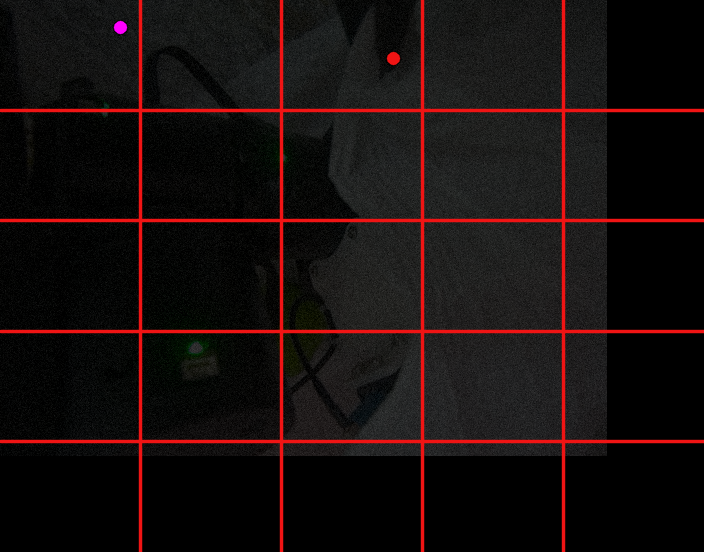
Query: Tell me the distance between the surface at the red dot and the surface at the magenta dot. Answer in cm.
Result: 27.2 centimeters.
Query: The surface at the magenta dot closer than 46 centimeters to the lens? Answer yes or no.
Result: Yes.
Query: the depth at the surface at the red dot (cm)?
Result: 8.6 centimeters.
